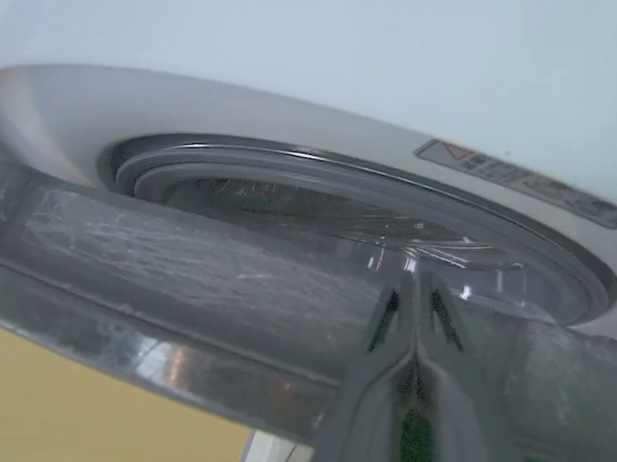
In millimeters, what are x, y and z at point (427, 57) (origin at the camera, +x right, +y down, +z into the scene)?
(20, -29, 74)

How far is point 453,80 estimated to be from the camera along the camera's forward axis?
7.6 centimetres

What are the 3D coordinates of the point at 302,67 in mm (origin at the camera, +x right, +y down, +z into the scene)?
(-1, -31, 90)

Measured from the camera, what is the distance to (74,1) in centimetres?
9.8

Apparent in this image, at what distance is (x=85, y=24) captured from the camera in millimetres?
105

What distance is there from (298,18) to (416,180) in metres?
0.093

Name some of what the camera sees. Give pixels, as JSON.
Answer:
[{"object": "door", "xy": [190, 300]}]

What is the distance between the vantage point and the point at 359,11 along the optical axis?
2.79 inches

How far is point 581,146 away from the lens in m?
0.079

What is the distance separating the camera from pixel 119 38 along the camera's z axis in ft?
0.346

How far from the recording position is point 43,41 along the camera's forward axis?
0.117 meters

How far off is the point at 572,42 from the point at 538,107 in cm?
1.6

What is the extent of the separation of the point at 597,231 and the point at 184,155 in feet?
0.536

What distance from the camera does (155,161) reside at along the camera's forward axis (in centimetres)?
20.5

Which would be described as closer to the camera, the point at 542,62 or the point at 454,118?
the point at 542,62

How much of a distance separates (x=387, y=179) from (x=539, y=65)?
0.096 m
